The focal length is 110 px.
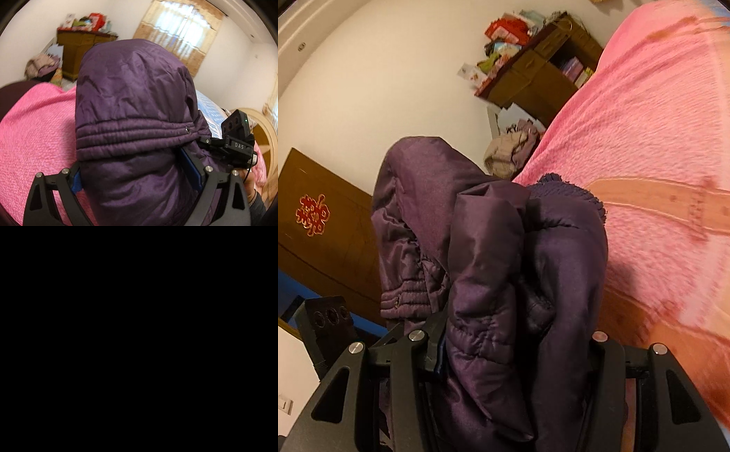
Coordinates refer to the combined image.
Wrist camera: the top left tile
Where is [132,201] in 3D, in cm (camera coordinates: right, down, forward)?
(-0.2, 6.1, 6.0)

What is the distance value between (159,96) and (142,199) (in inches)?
3.29

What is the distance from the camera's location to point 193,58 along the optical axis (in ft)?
5.208

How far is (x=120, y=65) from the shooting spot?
0.090 m

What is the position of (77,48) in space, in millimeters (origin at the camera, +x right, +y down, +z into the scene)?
(-755, -896, 1008)

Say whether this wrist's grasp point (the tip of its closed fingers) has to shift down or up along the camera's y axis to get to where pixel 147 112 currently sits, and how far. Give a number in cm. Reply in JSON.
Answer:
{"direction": "up", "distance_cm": 3.9}

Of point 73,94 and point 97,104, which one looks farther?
point 73,94

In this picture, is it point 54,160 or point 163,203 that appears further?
point 54,160

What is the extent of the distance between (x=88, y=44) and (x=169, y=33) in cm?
140.4

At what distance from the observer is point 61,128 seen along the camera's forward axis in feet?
0.543

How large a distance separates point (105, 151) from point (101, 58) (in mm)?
93

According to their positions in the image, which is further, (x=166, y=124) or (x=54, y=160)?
(x=54, y=160)

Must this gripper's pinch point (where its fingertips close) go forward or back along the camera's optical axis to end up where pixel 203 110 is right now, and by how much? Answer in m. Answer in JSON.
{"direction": "forward", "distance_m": 0.509}

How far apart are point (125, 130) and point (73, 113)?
18.1cm

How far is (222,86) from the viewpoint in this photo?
1702mm

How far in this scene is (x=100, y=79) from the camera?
3.39 inches

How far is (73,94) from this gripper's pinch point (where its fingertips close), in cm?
21.1

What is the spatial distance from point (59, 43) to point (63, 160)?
160.8 cm

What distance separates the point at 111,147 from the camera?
70 millimetres

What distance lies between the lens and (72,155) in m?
0.144

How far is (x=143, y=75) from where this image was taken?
90 mm

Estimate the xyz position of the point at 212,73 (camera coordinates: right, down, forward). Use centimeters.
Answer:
(157.7, -92.1, 163.8)

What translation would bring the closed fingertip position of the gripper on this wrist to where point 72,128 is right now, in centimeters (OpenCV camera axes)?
(-12.3, -1.6, 4.7)

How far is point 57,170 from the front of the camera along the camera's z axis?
11.4 cm

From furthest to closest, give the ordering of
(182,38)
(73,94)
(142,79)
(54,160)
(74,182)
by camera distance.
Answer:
(182,38) → (73,94) → (54,160) → (142,79) → (74,182)

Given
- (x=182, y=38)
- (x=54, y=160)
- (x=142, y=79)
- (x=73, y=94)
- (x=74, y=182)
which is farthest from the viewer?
(x=182, y=38)
